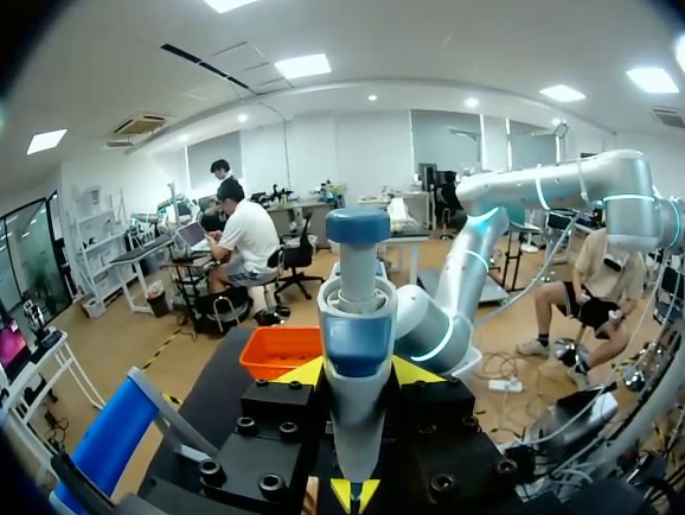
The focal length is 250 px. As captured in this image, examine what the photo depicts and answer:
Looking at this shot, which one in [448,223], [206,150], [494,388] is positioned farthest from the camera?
[206,150]

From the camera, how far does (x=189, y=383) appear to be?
4.745 ft

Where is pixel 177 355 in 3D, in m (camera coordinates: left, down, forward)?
(1.465, 0.836, 1.740)

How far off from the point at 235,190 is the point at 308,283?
1.430 m

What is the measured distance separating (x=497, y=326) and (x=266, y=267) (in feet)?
6.439

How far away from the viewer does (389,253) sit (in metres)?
3.530

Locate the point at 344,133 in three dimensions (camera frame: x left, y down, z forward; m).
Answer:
(-0.012, -2.512, 4.670)

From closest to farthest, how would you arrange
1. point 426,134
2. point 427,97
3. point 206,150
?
point 427,97 < point 426,134 < point 206,150

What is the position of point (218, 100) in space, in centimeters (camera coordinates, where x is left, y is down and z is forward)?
(187.7, -235.3, 289.3)

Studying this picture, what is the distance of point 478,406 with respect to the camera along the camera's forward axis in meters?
1.102

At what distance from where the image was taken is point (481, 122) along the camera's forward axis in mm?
4451

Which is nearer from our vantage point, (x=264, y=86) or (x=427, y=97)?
(x=264, y=86)

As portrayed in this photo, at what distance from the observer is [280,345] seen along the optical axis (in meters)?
0.668

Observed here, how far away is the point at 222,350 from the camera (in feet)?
2.292

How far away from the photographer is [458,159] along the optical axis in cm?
479.3

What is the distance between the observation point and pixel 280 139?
486.8 cm

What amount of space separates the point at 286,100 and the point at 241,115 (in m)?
0.957

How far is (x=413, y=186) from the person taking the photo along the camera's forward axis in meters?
4.984

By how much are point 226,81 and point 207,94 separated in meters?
0.471

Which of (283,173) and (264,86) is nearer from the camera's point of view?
(264,86)

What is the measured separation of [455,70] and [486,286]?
2776mm

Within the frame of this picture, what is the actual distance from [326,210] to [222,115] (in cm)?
248.2

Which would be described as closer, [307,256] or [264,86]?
[307,256]
